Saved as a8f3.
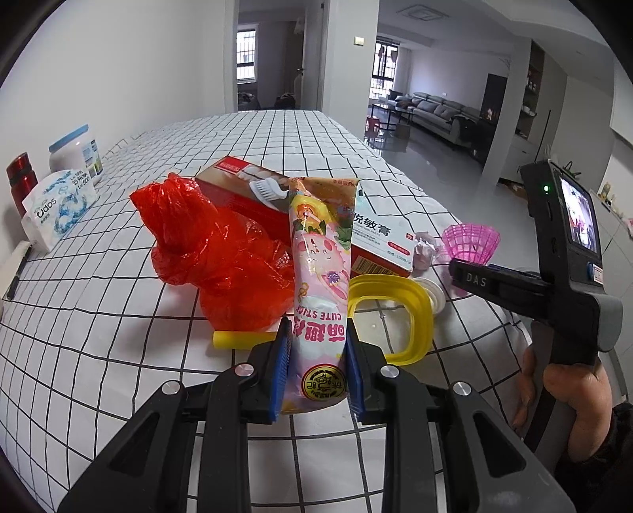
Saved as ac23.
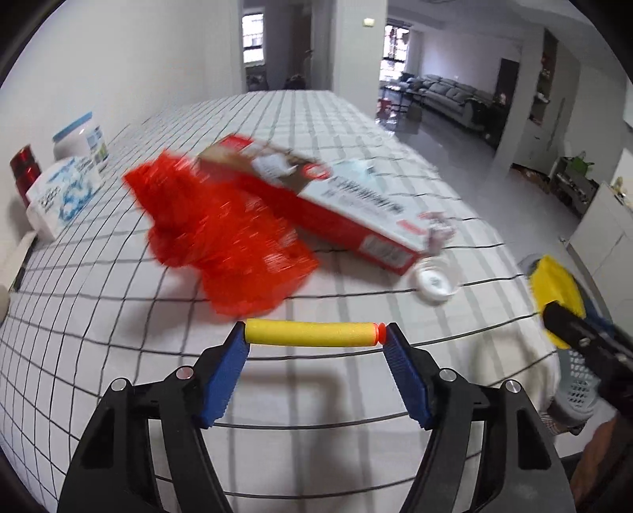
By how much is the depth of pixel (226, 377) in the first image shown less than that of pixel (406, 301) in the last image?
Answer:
11.0 centimeters
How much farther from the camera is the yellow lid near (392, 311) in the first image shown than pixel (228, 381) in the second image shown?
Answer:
11.8 centimeters
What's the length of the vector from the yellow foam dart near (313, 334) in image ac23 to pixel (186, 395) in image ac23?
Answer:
6.5 centimeters
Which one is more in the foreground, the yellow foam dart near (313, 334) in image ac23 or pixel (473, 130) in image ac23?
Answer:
The yellow foam dart near (313, 334) in image ac23
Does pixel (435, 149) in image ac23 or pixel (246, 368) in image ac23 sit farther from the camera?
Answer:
Pixel (435, 149) in image ac23
